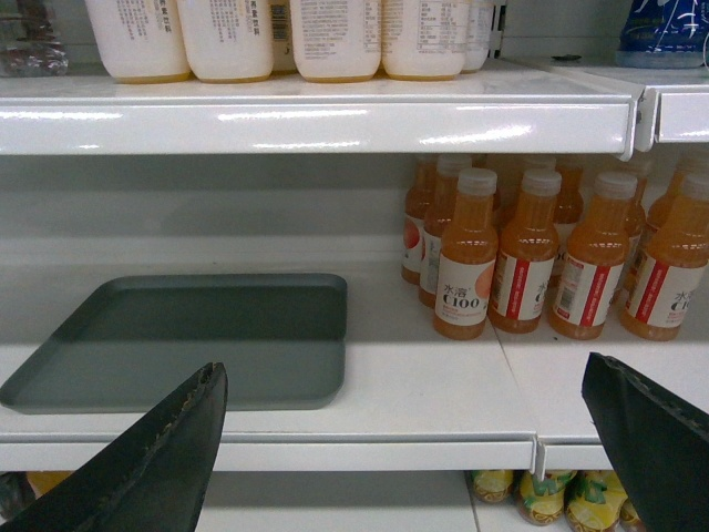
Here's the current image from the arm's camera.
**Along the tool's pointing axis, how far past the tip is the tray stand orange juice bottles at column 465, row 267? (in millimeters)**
358mm

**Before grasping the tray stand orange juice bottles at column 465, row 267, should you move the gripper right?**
yep

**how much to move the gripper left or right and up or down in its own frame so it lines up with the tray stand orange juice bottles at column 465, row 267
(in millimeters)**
100mm right, then 171mm down

